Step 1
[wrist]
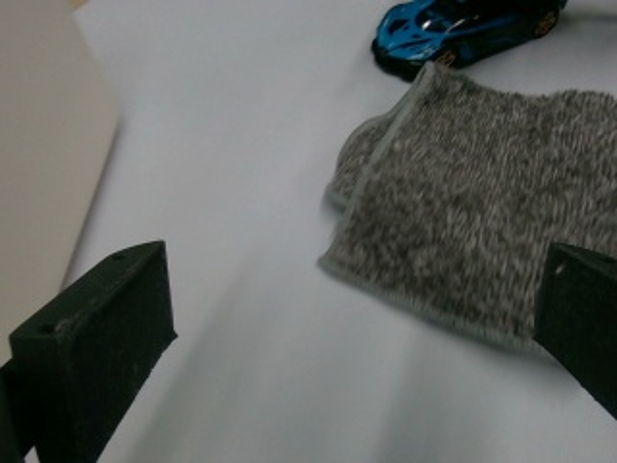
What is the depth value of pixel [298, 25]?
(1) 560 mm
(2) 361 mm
2
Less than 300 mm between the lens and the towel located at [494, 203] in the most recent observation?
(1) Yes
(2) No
1
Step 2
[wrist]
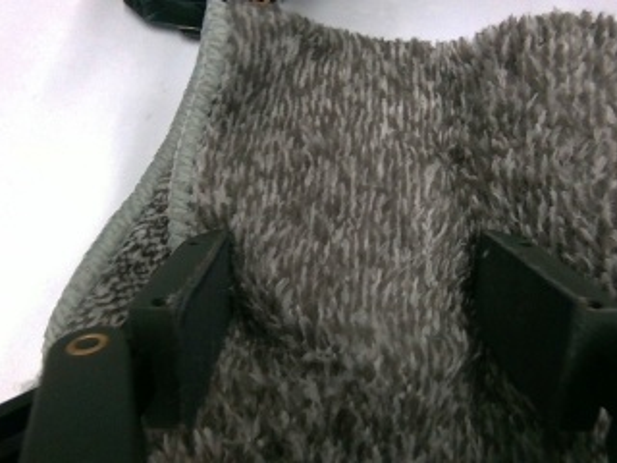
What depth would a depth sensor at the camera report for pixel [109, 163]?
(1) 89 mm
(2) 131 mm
2
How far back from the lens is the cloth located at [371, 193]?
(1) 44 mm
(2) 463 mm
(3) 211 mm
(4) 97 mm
4
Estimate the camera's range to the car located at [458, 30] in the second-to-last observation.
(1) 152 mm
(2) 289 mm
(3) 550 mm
2
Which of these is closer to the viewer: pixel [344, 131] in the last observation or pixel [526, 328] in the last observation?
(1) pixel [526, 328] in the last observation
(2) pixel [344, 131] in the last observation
1
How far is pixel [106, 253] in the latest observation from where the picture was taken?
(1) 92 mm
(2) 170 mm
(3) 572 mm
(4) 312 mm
1
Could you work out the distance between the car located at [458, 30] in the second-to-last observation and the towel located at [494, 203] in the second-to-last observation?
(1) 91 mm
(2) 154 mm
2
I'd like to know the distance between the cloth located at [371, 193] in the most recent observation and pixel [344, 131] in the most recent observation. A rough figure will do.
17 mm.
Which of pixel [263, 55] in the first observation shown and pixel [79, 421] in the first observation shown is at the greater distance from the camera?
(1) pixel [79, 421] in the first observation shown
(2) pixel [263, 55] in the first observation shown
2
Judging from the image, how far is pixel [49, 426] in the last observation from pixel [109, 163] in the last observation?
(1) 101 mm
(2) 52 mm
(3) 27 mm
1
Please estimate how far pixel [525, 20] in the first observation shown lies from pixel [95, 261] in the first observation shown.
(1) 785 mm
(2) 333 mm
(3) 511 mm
2
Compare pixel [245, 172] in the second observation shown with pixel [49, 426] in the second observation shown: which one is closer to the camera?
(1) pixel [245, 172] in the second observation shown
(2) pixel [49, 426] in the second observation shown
2
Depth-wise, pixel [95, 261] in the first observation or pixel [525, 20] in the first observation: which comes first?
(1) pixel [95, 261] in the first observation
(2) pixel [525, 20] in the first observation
1
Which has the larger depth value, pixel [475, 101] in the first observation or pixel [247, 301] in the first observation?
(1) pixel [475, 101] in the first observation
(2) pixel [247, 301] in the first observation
1
